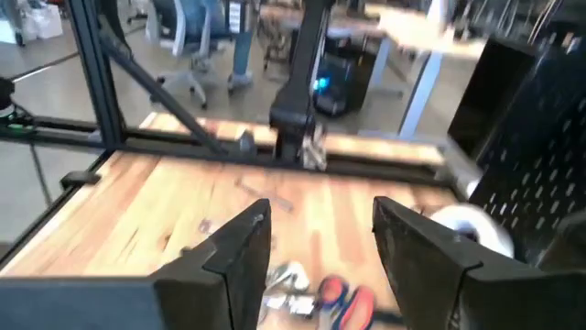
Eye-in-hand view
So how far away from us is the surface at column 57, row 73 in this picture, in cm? approx. 244.1 cm
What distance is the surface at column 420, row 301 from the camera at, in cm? approx. 7.5 cm
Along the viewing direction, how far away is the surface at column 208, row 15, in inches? approx. 75.3 in
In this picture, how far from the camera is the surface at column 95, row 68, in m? approx. 0.517 m
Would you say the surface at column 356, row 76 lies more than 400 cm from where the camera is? no
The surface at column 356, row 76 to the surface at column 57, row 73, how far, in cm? approx. 247.3 cm
